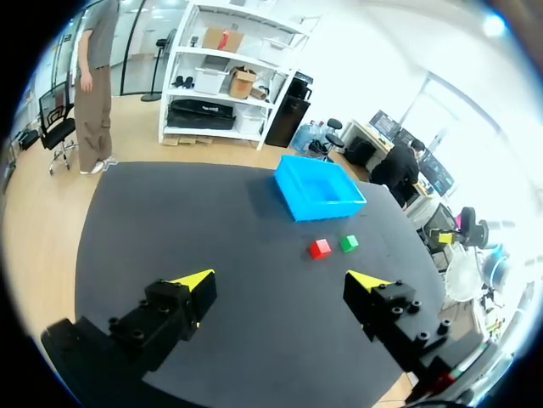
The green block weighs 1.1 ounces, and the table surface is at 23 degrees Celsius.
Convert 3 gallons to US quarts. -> Three US gallons is equal to 12 US quarts.
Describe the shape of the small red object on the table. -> A cube.
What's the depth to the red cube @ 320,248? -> 13.7 inches
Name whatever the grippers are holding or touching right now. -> Nothing; they're empty.
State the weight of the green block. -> 1.1 ounces
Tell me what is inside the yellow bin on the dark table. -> The bin is blue, and looks empty.
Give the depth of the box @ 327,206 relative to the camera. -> 15.7 inches
